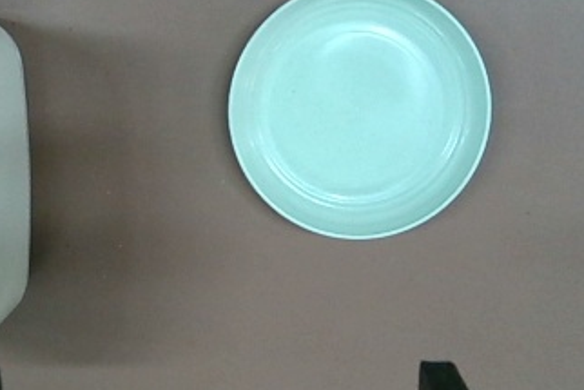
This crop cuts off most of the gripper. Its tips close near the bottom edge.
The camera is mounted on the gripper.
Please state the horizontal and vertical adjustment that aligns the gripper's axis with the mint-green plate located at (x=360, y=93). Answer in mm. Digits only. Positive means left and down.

(-88, -45)

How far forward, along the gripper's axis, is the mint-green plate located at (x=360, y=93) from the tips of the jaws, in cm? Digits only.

38.9

